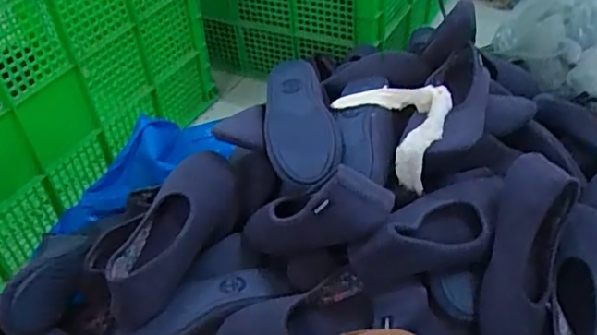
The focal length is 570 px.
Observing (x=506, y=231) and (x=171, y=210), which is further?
(x=171, y=210)

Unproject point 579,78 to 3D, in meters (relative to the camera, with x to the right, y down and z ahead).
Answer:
(0.587, -0.185, 1.190)

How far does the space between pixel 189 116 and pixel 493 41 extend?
77.5 centimetres

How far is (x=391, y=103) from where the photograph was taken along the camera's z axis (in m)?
0.828

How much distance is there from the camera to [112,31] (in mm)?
1083

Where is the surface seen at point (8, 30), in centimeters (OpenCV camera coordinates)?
(-45.3, -21.4, 89.6)

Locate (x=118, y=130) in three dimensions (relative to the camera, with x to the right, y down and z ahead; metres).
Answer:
(-0.381, -0.078, 1.216)

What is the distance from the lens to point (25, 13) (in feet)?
2.979

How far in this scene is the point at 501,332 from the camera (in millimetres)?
679

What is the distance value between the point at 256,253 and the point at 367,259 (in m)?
0.197

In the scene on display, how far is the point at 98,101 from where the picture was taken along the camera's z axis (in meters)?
1.117

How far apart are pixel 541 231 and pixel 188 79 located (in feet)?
2.943

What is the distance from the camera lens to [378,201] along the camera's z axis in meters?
0.656

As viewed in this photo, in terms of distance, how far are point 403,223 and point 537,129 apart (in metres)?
0.325

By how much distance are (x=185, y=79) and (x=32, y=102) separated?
410 millimetres

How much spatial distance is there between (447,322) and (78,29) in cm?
78.6

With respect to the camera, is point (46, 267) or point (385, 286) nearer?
point (385, 286)

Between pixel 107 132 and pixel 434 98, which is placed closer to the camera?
pixel 434 98

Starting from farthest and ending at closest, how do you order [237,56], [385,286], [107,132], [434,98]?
[237,56], [107,132], [434,98], [385,286]

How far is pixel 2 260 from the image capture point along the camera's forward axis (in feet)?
3.376

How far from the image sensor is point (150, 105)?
4.182 feet

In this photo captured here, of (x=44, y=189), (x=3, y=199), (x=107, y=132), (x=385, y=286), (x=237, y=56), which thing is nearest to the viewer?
(x=385, y=286)

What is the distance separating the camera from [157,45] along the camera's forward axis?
47.44 inches
